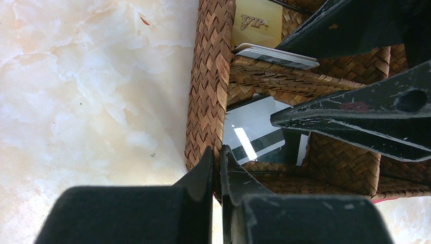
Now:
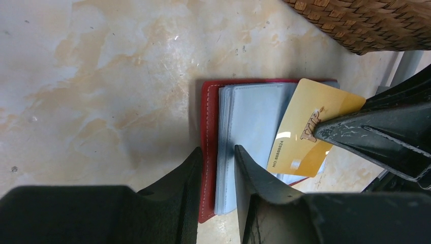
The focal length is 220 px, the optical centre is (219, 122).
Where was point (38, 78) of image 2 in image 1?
out of view
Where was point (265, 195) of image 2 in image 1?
on the gripper
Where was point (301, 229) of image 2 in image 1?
on the gripper
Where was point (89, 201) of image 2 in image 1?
on the gripper
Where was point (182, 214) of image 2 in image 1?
on the gripper
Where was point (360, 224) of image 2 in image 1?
on the gripper
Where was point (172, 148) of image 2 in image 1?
out of view
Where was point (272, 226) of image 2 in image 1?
on the gripper
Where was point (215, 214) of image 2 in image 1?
out of view
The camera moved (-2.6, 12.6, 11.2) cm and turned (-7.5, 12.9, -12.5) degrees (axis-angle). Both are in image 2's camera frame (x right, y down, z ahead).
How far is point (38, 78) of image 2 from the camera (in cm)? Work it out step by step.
Same point in image 1: out of view, so can't triangulate
Depth by eye ≈ 9.6 cm
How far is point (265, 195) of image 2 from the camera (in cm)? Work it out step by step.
Same point in image 1: it moves with the camera, so can't triangulate
Depth by eye ≈ 6.9 cm
